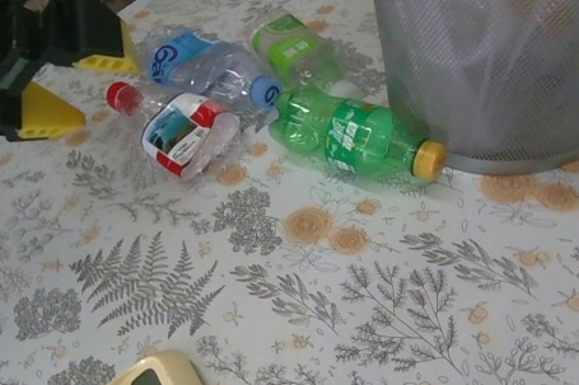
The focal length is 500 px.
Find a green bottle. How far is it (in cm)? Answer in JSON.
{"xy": [350, 134], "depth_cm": 40.7}
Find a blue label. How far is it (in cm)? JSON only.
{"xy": [181, 48], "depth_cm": 54.0}
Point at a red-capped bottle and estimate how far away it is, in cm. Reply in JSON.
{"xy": [186, 130], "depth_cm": 47.8}
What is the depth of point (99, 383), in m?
0.381
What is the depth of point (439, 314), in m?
0.362
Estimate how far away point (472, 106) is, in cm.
37.5
